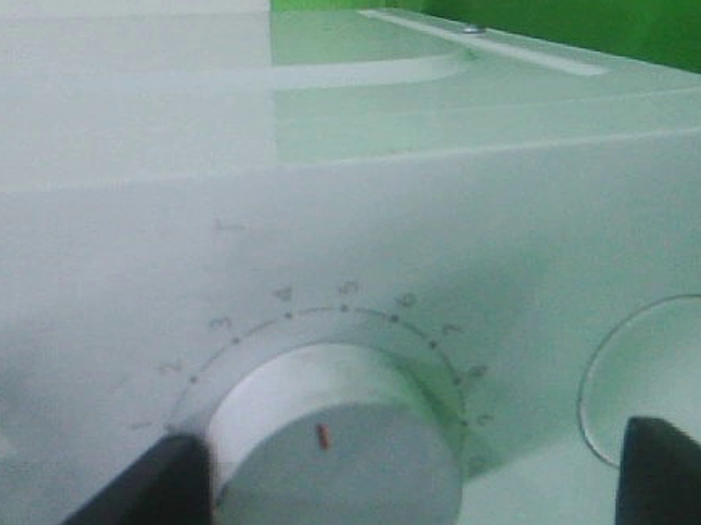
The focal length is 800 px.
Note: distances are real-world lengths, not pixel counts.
The direct distance between the spot at (x=477, y=414) and the spot at (x=556, y=20) works out to 15.4 cm.
From the viewpoint of this photo, the spot at (x=651, y=216) is 12.1 cm away.
The estimated depth of the spot at (x=477, y=414) from the camera is 12.7 cm.
